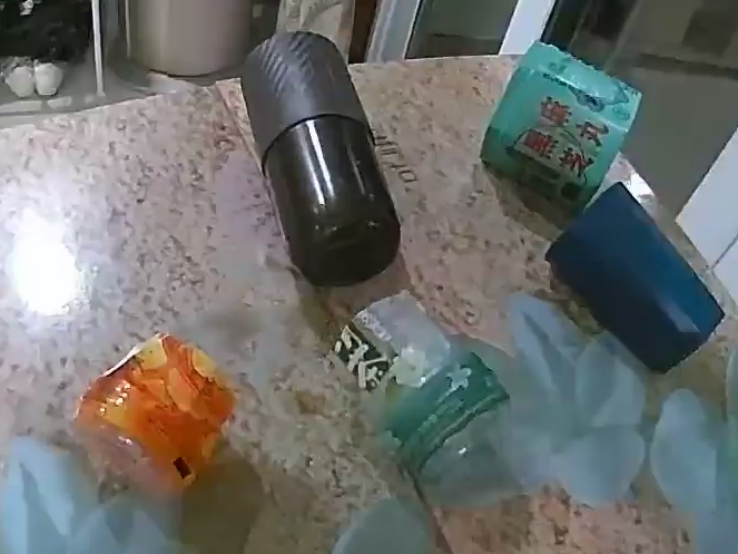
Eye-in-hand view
How wide must the gripper open to fit around the dark cup at pixel (318,178)? 0.072 m
